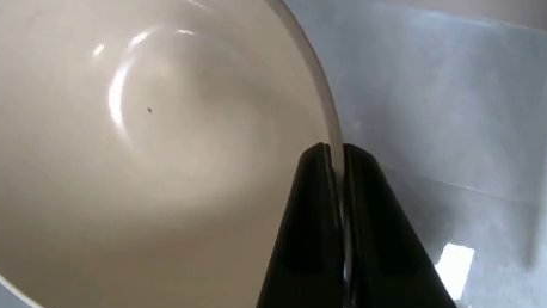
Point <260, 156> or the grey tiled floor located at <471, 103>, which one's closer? Comparing the grey tiled floor located at <471, 103> and point <260, 156>, the smaller distance from the camera belongs to point <260, 156>.
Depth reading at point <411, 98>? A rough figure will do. Measured from the camera, point <411, 98> is 25 in away.
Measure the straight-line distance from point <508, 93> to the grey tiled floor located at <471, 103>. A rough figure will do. Measured in 3D, the distance from point <508, 93> to the grey tiled floor located at <471, 103> is 2 in.
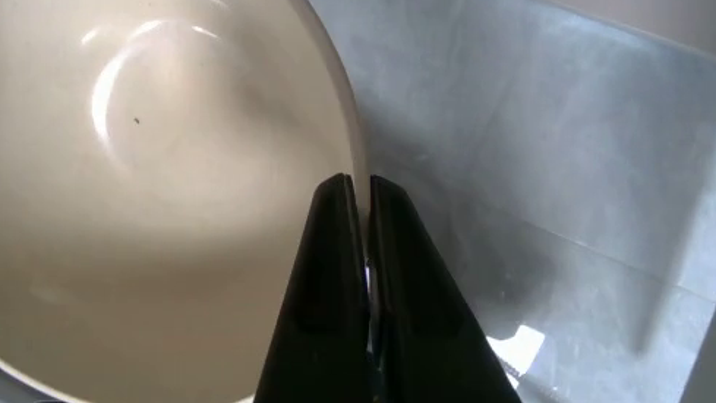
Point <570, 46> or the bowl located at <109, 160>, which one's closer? Comparing the bowl located at <109, 160> and point <570, 46>, the smaller distance from the camera belongs to the bowl located at <109, 160>.
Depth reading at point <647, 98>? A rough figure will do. Measured from the camera, point <647, 98> is 25 in away.
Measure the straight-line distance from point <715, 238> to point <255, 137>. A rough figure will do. Measured in 3D, the distance from point <715, 238> to point <255, 137> is 27 in.
